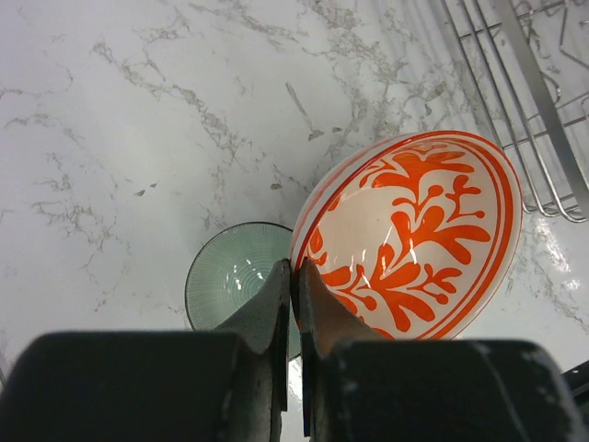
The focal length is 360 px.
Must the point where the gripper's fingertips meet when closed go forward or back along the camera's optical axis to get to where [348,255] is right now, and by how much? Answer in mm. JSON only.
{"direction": "forward", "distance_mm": 43}

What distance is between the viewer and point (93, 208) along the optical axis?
1.092 ft

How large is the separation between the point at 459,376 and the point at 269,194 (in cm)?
31.4

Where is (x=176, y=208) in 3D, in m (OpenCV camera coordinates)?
(-0.115, -0.013, 0.336)

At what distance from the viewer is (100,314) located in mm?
329

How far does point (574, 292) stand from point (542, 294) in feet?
0.107

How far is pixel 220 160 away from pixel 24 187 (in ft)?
0.600

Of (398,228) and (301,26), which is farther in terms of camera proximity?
(301,26)

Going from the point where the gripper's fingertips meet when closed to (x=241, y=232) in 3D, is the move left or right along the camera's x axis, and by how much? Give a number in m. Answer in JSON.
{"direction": "left", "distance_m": 0.045}

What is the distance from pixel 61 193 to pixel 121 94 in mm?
109

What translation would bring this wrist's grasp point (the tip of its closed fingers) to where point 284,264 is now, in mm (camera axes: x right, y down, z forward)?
(-4, -3, -14)

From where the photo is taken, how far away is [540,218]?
1.149 ft

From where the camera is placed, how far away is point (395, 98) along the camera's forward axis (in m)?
0.349

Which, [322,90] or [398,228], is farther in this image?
[322,90]

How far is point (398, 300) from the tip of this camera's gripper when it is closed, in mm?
78

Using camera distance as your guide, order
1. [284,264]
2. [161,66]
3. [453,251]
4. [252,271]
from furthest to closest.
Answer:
[161,66], [252,271], [453,251], [284,264]

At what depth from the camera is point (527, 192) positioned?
35.1 cm

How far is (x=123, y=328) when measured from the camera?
0.329 m

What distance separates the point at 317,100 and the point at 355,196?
19.5cm

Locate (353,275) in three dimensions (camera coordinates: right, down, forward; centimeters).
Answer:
(2.9, 2.9, 19.6)

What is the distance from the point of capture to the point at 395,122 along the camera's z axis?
348 mm

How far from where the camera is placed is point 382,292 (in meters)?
0.199

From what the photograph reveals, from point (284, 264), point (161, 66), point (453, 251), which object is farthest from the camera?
point (161, 66)

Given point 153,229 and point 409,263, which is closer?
point 409,263

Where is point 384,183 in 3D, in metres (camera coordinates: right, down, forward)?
(0.042, -0.019, 0.181)

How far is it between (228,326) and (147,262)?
281mm

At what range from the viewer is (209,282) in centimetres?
29.5
